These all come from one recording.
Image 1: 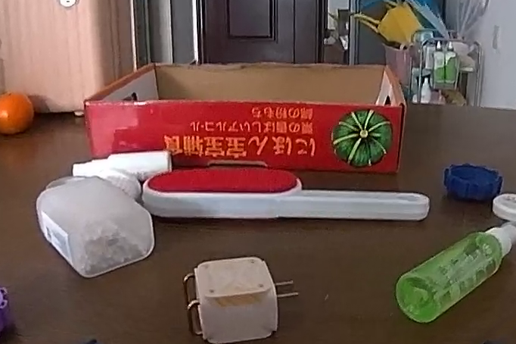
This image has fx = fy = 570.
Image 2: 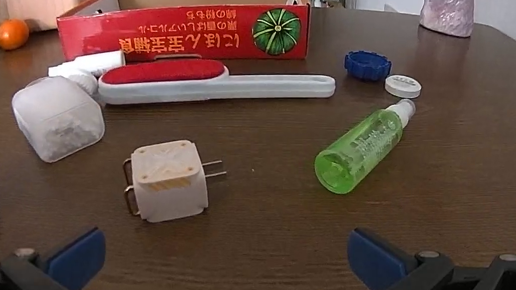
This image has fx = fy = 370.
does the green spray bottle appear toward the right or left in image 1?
Right
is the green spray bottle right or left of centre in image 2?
Right
